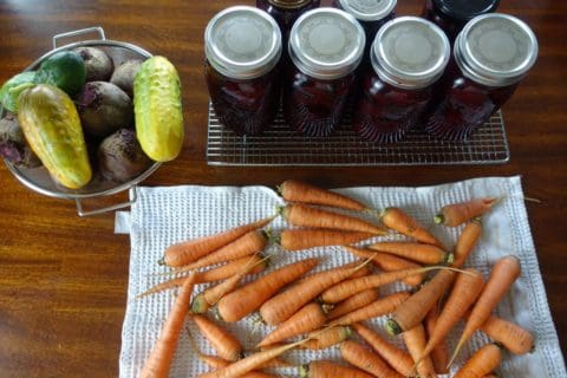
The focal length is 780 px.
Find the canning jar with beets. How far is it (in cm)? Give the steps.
Pixel: (321, 70)
Opposite edges: (307, 135), (334, 8)
Size in the image = √((334 - 307)² + (135 - 8)²) = 130 px
Actual size ≈ 14.5 cm
Distance from the camera = focal length · actual size / size in the image = 780 · 14.5 / 130 = 87.0 cm
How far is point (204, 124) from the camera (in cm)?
102.2
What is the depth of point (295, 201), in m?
0.973
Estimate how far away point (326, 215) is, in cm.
96.3
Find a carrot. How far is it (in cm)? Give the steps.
Pixel: (366, 284)
Opposite edges: (320, 297), (442, 267)
Size in the image = √((442 - 320)² + (297 - 267)²) = 126 px
Actual size ≈ 15.0 cm
Distance from the camera = focal length · actual size / size in the image = 780 · 15.0 / 126 = 92.9 cm
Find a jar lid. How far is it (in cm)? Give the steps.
Pixel: (495, 50)
Opposite edges: (455, 52), (536, 46)
Size in the image = √((536 - 455)² + (52 - 46)²) = 81 px
Actual size ≈ 9.1 cm
Distance from the camera = focal length · actual size / size in the image = 780 · 9.1 / 81 = 87.6 cm
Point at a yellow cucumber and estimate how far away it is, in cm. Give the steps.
Pixel: (158, 109)
Opposite edges: (154, 57), (162, 161)
Size in the image = √((162 - 154)² + (161 - 57)²) = 104 px
Actual size ≈ 11.6 cm
Distance from the camera = focal length · actual size / size in the image = 780 · 11.6 / 104 = 87.0 cm
